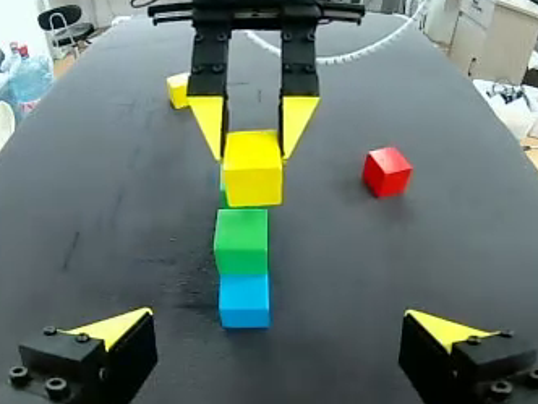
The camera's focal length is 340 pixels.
Should the photographer's focus distance for the red cube at (384, 174) be set farther or nearer compared with that for the yellow cube at (251, 166)? Answer: farther
To carry something from the red cube at (384, 174) over to the green cube at (240, 231), which direction in the camera image does the arm travel, right or left? Answer: left
To get the yellow cube at (251, 166) sharp after focusing on the red cube at (384, 174), would the focus have to move farther out? Answer: no
If the green cube at (240, 231) stays put and the red cube at (384, 174) is nudged sideways toward it, is the red cube at (384, 174) nudged left or right? Answer: left
If you slide a card upward over the picture from the bottom, which of the yellow cube at (251, 166) or the green cube at (240, 231) disappears later? Answer: the yellow cube
